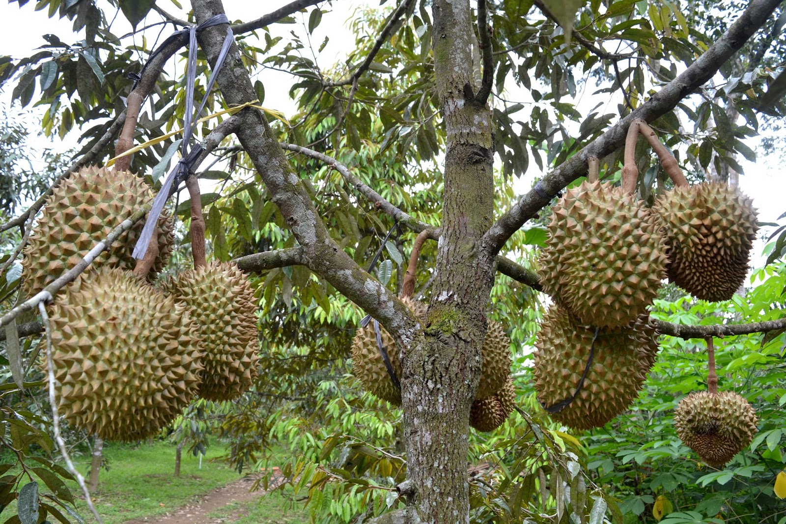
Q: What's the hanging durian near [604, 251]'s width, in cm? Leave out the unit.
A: 22.9
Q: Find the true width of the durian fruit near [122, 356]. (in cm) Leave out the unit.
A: 23.7
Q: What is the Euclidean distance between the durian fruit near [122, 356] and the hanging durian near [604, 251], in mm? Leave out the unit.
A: 872
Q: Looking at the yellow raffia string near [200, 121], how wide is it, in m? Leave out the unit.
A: 0.007
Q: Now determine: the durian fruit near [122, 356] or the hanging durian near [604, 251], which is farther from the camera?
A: hanging durian
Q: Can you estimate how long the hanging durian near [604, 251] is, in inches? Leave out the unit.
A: 15.0
